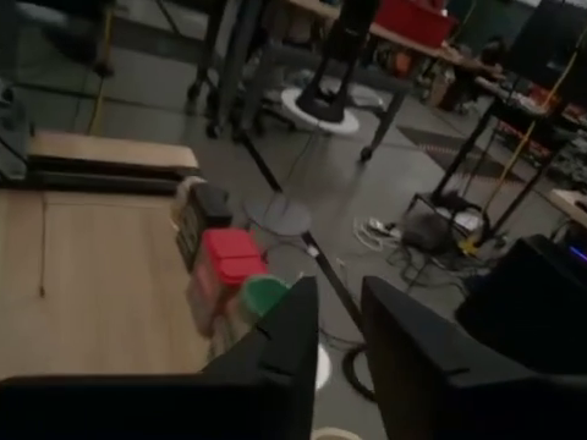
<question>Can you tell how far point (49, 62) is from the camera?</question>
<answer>262 cm</answer>
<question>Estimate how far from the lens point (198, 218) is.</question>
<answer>40 cm</answer>
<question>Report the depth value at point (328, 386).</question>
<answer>147 cm</answer>
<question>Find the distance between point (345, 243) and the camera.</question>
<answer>224 cm</answer>
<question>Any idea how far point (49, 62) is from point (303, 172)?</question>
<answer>181 cm</answer>
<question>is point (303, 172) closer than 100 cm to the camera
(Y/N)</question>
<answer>N</answer>
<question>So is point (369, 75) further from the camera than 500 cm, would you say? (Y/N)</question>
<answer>N</answer>
